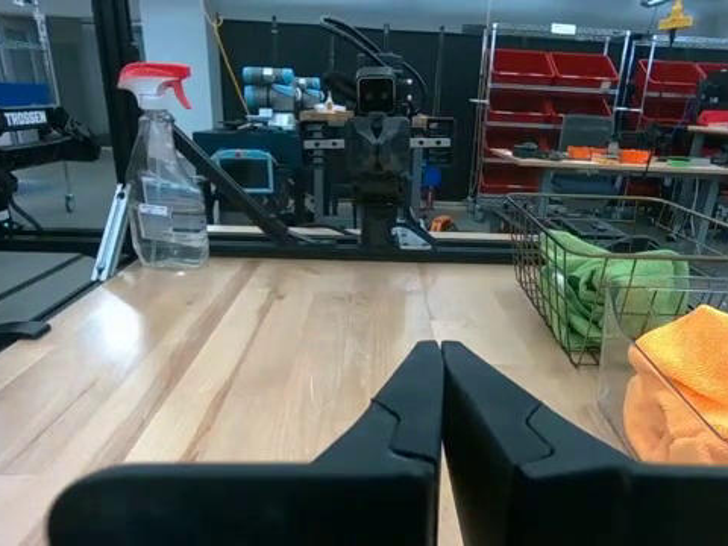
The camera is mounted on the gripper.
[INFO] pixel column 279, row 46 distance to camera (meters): 4.22
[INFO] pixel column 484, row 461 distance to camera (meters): 0.07
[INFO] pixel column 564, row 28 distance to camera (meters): 3.73
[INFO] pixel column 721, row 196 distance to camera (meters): 3.53
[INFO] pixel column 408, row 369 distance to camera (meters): 0.09
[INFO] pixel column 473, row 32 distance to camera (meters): 3.93
